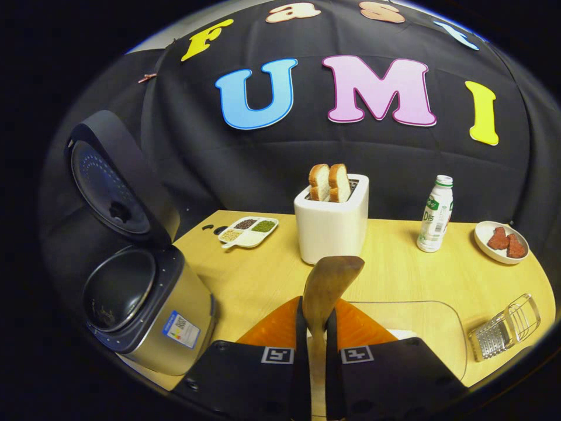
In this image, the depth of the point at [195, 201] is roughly 79.7 centimeters.
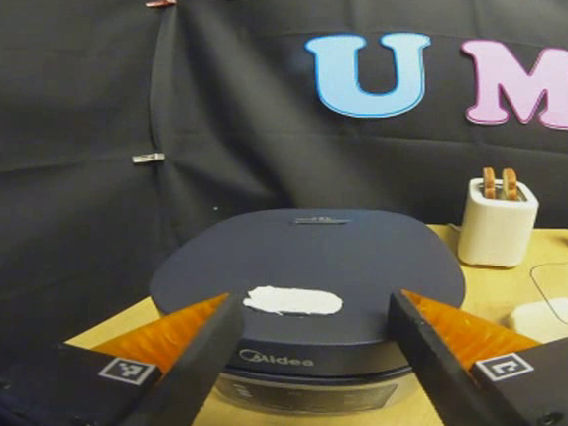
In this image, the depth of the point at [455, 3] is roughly 57.3 centimeters.
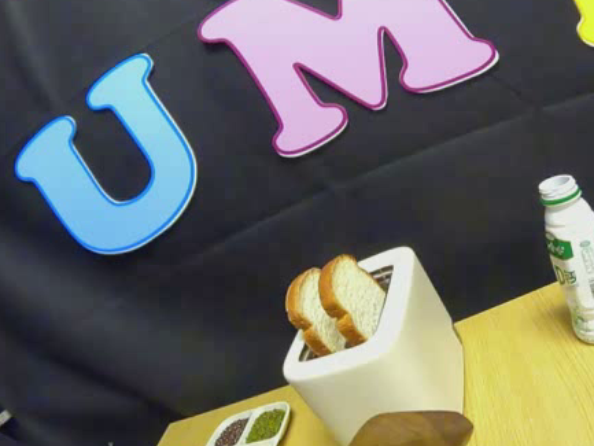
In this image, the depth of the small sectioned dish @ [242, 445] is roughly 52.2 centimeters.
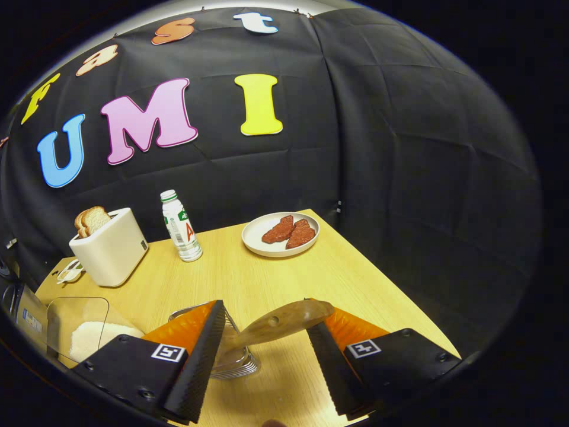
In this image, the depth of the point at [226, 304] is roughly 30.0 centimeters.
